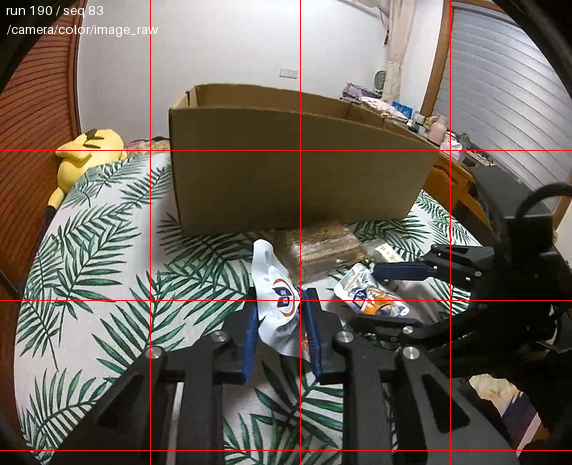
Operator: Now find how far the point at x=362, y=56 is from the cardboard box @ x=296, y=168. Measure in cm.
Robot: About 244.6 cm.
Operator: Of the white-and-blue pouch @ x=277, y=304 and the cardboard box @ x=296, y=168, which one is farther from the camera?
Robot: The cardboard box.
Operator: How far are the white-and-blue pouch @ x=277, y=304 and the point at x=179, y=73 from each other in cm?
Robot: About 197.9 cm.
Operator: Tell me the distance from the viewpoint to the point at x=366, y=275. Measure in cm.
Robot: About 20.3 cm.
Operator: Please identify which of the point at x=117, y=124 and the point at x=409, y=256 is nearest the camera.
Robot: The point at x=409, y=256.
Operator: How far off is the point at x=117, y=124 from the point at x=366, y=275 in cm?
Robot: About 213.5 cm.
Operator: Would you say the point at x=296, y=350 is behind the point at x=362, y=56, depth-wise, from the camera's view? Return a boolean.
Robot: False
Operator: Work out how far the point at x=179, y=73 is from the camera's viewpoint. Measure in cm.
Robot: About 126.1 cm.
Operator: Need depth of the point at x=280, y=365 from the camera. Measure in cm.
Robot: About 13.2 cm.
